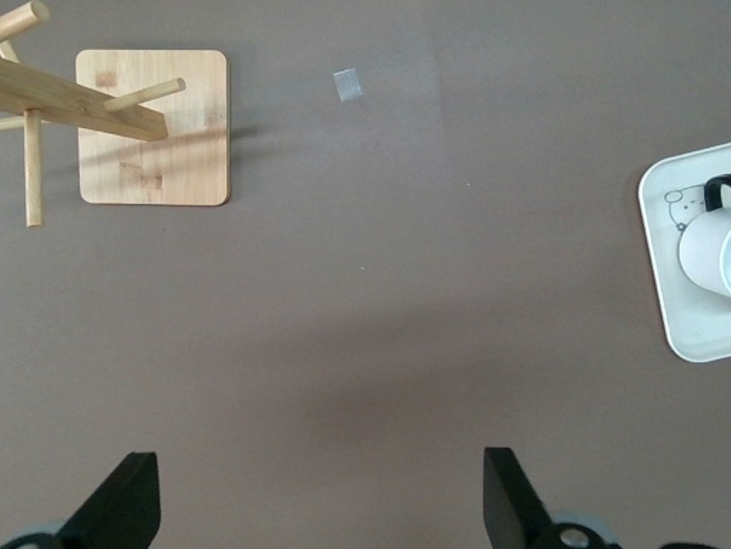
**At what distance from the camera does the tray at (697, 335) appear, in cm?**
58.6 cm.

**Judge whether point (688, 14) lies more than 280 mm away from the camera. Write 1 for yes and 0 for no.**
1

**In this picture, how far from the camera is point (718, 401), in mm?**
598 mm.

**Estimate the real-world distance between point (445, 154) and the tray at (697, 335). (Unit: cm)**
32.9 cm.

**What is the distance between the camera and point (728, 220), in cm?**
52.8 cm.

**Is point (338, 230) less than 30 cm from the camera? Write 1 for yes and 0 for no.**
0

